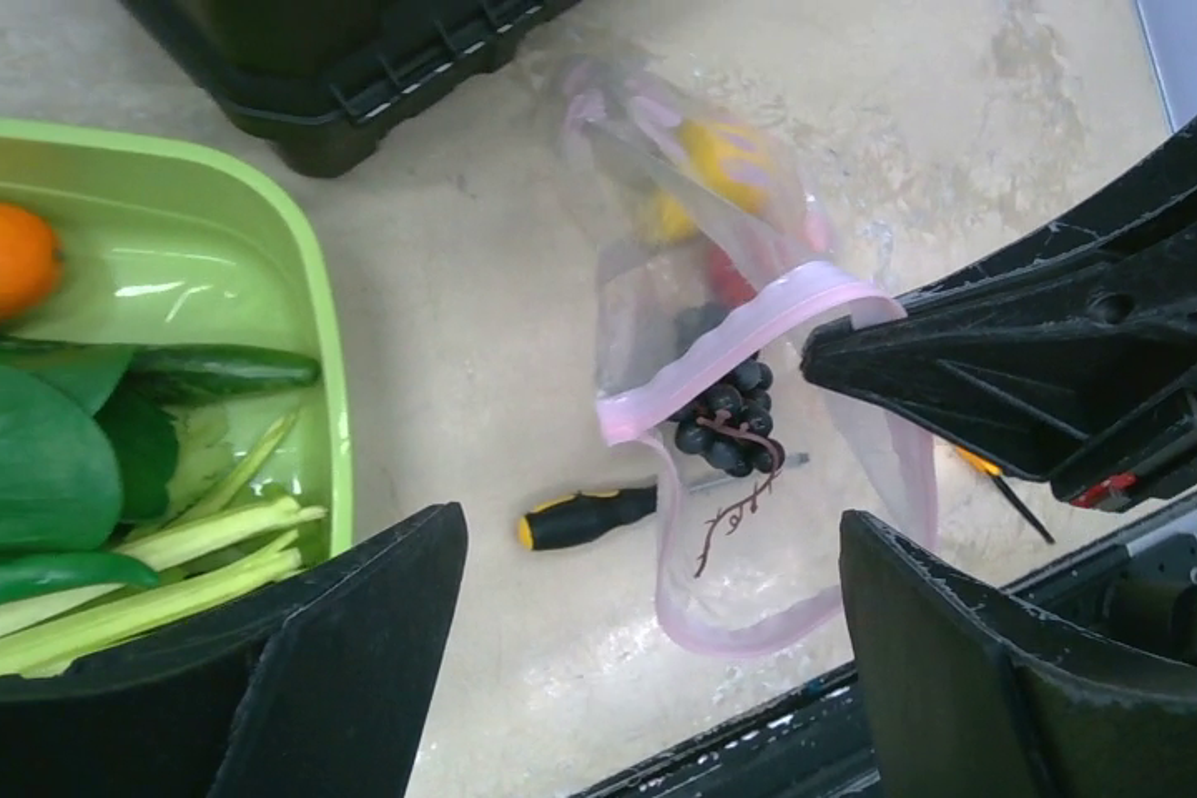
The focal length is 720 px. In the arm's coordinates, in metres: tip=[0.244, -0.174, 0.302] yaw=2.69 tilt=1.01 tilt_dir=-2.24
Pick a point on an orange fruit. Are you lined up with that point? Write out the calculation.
Orange fruit: pixel (14, 236)
Going straight down, the gripper lands at: (507, 507)
Error right in the image ≈ -0.226 m
Error up in the image ≈ 0.120 m
Image right, in the arm's axes = (cos(yaw), sin(yaw)) = (cos(2.69), sin(2.69)) = (-0.900, 0.436)
Image up, in the arm's axes = (-sin(yaw), cos(yaw)) = (-0.436, -0.900)
Move = error right × image right + error up × image up = -0.226 × (-0.900, 0.436) + 0.120 × (-0.436, -0.900) = (0.151, -0.207) m
Target = tip + move = (0.244, -0.174) + (0.151, -0.207) = (0.395, -0.381) m
Distance to move = √(0.151² + (-0.207)²) = 0.256 m
Lined up (within 0.02 m)? 0.256 ≥ 0.02, so no
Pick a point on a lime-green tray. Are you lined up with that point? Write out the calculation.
Lime-green tray: pixel (193, 261)
Going straight down, the gripper lands at: (507, 507)
Error right in the image ≈ -0.170 m
Error up in the image ≈ 0.129 m
Image right, in the arm's axes = (cos(yaw), sin(yaw)) = (cos(2.69), sin(2.69)) = (-0.900, 0.436)
Image up, in the arm's axes = (-sin(yaw), cos(yaw)) = (-0.436, -0.900)
Move = error right × image right + error up × image up = -0.170 × (-0.900, 0.436) + 0.129 × (-0.436, -0.900) = (0.097, -0.190) m
Target = tip + move = (0.244, -0.174) + (0.097, -0.190) = (0.341, -0.364) m
Distance to move = √(0.097² + (-0.190)²) = 0.213 m
Lined up (within 0.02 m)? 0.213 ≥ 0.02, so no
